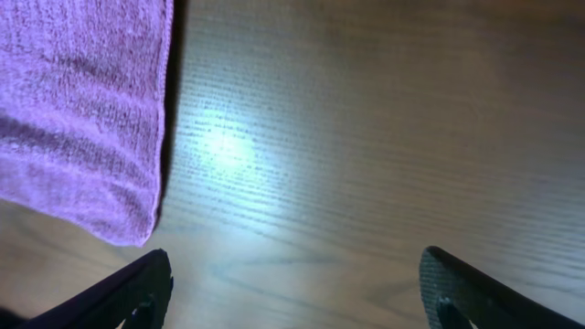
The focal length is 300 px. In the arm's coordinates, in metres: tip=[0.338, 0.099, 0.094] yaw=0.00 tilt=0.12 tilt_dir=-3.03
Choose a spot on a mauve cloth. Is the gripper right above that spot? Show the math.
Mauve cloth: at (84, 48)
Going straight down, the gripper lands at: (311, 144)
Gap right in the image ≈ -0.146 m
Gap up in the image ≈ 0.058 m
Image right, in the arm's axes = (cos(yaw), sin(yaw)) = (cos(0.00), sin(0.00)) = (1.000, 0.000)
Image up, in the arm's axes = (-sin(yaw), cos(yaw)) = (0.000, 1.000)
Move = gap right × image right + gap up × image up = -0.146 × (1.000, 0.000) + 0.058 × (0.000, 1.000) = (-0.146, 0.058) m
New position = tip + move = (0.338, 0.099) + (-0.146, 0.058) = (0.192, 0.157) m
Distance to move = √((-0.146)² + 0.058²) = 0.157 m
Lined up (within 0.02 m)? 0.157 ≥ 0.02, so no
